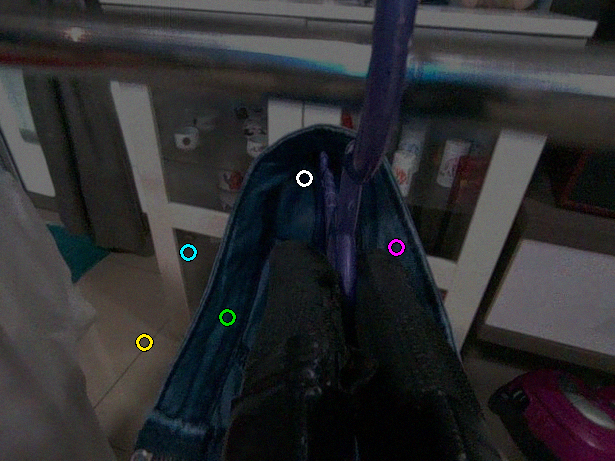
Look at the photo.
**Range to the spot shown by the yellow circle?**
Approx. 111.9 centimetres

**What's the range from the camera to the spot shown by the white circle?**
Approx. 17.1 centimetres

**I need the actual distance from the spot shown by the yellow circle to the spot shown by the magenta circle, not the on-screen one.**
Approx. 114.7 centimetres

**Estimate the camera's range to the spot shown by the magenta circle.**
Approx. 14.0 centimetres

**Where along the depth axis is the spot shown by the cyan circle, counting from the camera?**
Approx. 93.8 centimetres

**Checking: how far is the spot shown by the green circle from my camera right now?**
Approx. 18.2 centimetres

